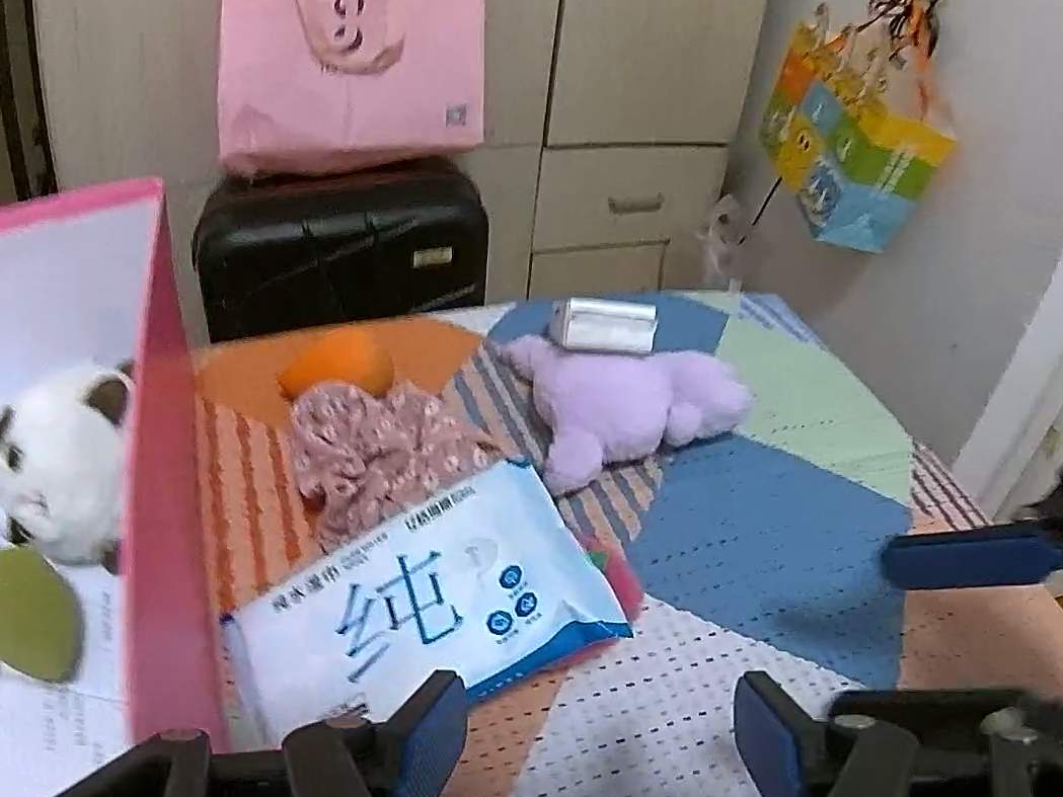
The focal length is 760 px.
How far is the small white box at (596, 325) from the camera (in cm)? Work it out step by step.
Physical size ≈ 4.9 cm
Edge pixels: (550, 322), (655, 330)
Size in pixels = sqrt((655 - 550)^2 + (330 - 322)^2) = 105 px
Distance from the camera = focal length * physical size / size in pixels = 760 * 4.9 / 105 = 35.5 cm
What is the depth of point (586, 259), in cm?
123.3
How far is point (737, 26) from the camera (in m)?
1.00
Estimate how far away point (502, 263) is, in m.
1.17
